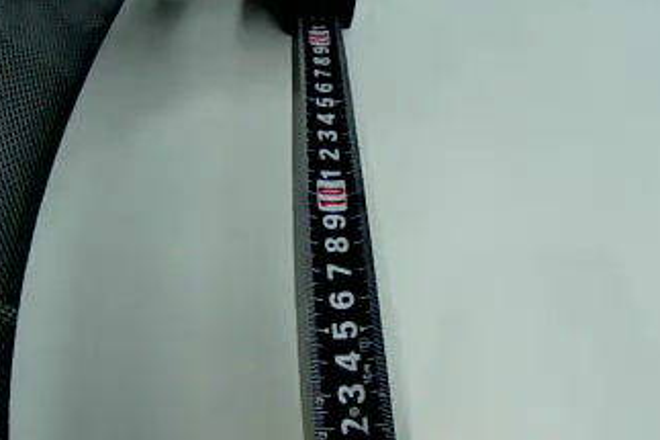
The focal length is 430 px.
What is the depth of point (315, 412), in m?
0.119
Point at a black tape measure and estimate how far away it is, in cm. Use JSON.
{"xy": [346, 377], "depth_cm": 12.5}
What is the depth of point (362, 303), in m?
0.137
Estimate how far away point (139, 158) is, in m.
0.184
